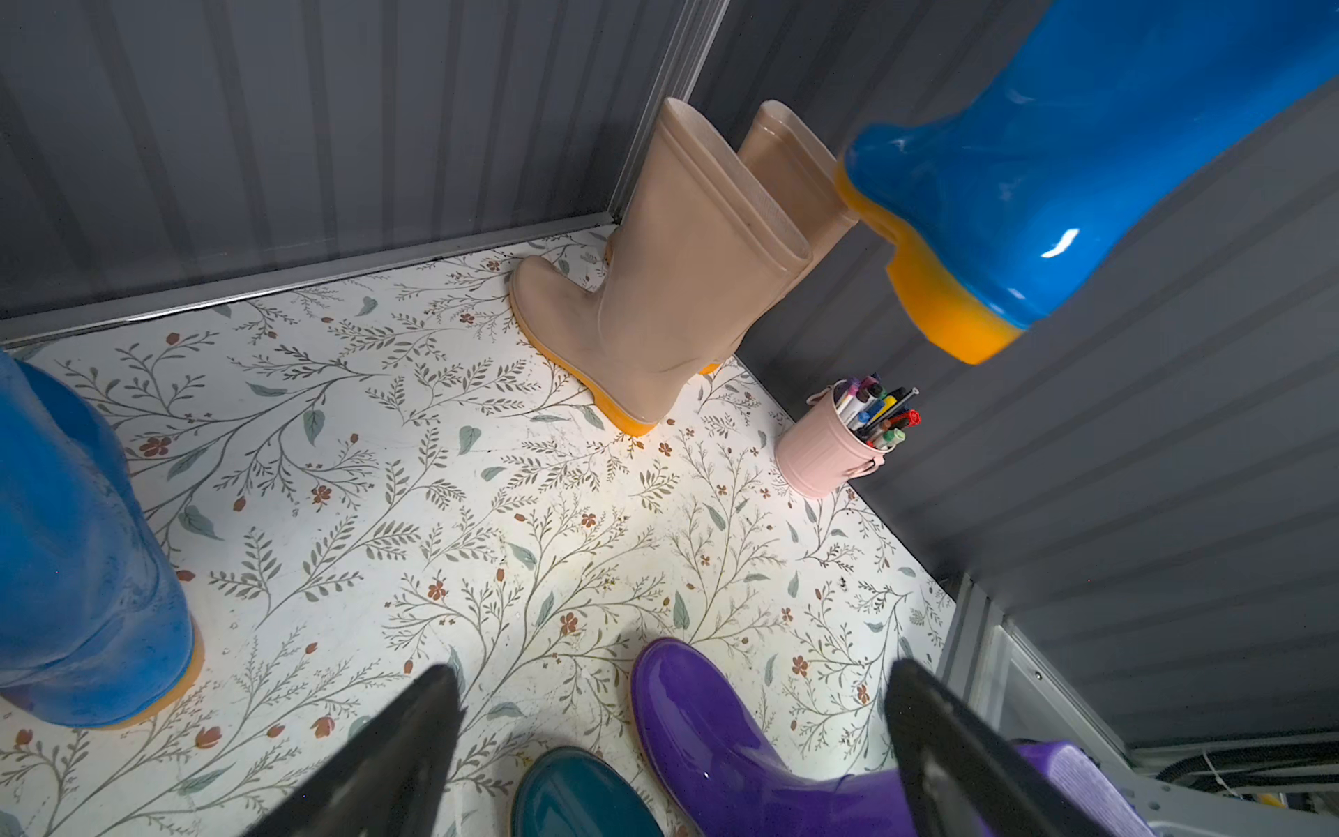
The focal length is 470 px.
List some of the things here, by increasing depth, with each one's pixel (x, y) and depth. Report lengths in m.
- purple rubber boot: [701, 741]; 0.340 m
- beige rubber boot: [705, 250]; 0.379 m
- beige rubber boot: [794, 166]; 0.466 m
- pink pen cup: [818, 455]; 0.554 m

